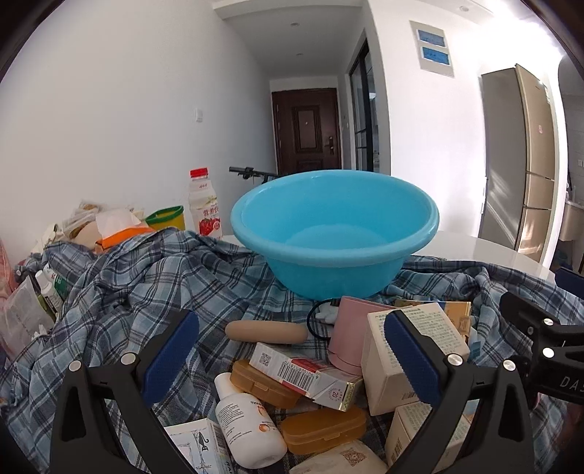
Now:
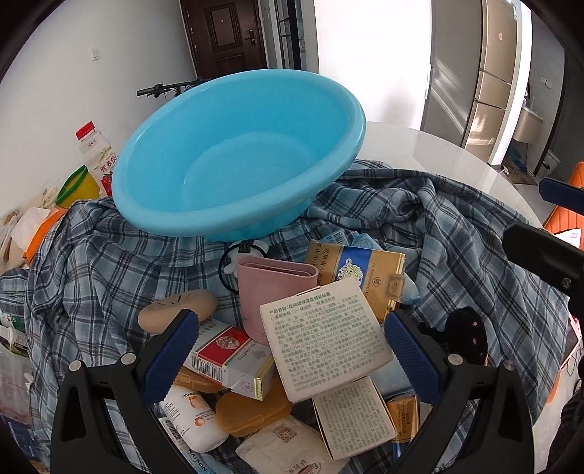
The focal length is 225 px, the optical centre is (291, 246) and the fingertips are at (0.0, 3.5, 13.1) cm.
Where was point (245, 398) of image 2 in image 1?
[324, 410]
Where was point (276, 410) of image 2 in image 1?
[354, 425]
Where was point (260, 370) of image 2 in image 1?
[352, 380]
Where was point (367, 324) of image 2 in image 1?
[447, 329]
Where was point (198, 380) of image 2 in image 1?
[275, 389]
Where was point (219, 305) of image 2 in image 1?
[301, 344]
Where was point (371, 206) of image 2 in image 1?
[439, 285]
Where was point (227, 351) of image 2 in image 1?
[318, 366]
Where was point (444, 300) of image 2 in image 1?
[497, 359]
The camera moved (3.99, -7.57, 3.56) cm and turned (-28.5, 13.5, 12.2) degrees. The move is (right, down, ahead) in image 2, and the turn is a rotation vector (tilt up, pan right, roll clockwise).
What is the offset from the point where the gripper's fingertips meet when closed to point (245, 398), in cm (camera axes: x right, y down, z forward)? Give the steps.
In image 1: (324, 410)
Lens distortion: large, but it has little effect on this depth
Without the rotation = (324, 410) rotated by (28.5, -13.5, -12.2) degrees = (286, 272)
Disparity in y = 272 - 398 = -126 px
Pixels from centre = 272 - 246 = 26 px
Depth = (focal length * move down - pixels from centre * move ahead) / disparity = (225 * (-7.57) - 26 * 3.56) / (-126) = (-1703.25 - 92.56) / (-126) = -1795.81 / (-126) = 14.3 cm
Right of the camera ≈ -3.6 cm
Down from the camera ≈ 11.9 cm
Offset = (right, down, depth) - fingertips = (-3.6, 11.9, 14.3) - (0.0, 3.5, 13.1) = (-3.6, 8.4, 1.2) cm
Would closing now pinch that exact spot? no
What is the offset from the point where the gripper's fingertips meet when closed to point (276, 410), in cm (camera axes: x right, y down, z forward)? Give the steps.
In image 1: (354, 425)
Lens distortion: large, but it has little effect on this depth
Without the rotation = (354, 425) rotated by (28.5, -13.5, -12.2) degrees = (310, 275)
Disparity in y = 275 - 410 = -135 px
Pixels from centre = 275 - 246 = 29 px
Depth = (focal length * move down - pixels from centre * move ahead) / disparity = (225 * (-7.57) - 29 * 3.56) / (-135) = (-1703.25 - 103.24) / (-135) = -1806.49 / (-135) = 13.4 cm
Right of the camera ≈ -1.1 cm
Down from the camera ≈ 12.2 cm
Offset = (right, down, depth) - fingertips = (-1.1, 12.2, 13.4) - (0.0, 3.5, 13.1) = (-1.1, 8.7, 0.3) cm
Would closing now pinch that exact spot? no
